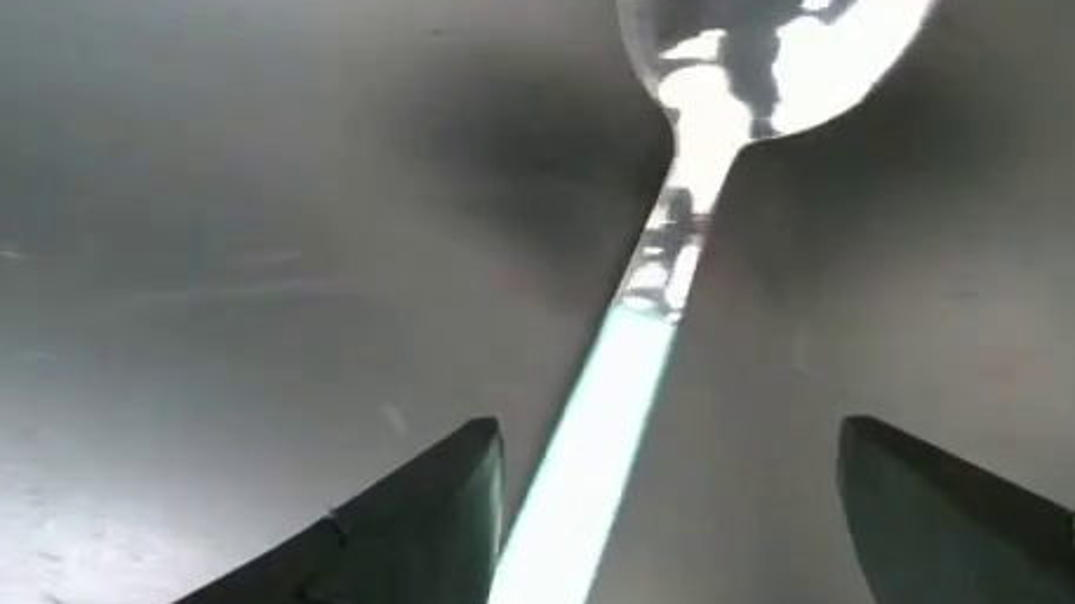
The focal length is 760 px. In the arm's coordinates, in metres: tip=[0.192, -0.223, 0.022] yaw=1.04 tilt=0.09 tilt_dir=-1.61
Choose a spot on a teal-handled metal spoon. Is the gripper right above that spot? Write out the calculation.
Teal-handled metal spoon: pixel (659, 280)
Where the gripper would land: (677, 357)
Offset right in the picture ~ -0.004 m
Offset up in the picture ~ 0.015 m
Picture right, in the arm's axes = (cos(yaw), sin(yaw)) = (cos(1.04), sin(1.04)) = (0.506, 0.862)
Picture up, in the arm's axes = (-sin(yaw), cos(yaw)) = (-0.862, 0.506)
Move = offset right * picture right + offset up * picture up = -0.004 * (0.506, 0.862) + 0.015 * (-0.862, 0.506) = (-0.015, 0.004) m
Goal = tip + move = (0.192, -0.223) + (-0.015, 0.004) = (0.177, -0.219) m
Length of the move = sqrt((-0.015)**2 + 0.004**2) = 0.016 m
Lined up (within 0.02 m)? 0.016 < 0.02, so yes
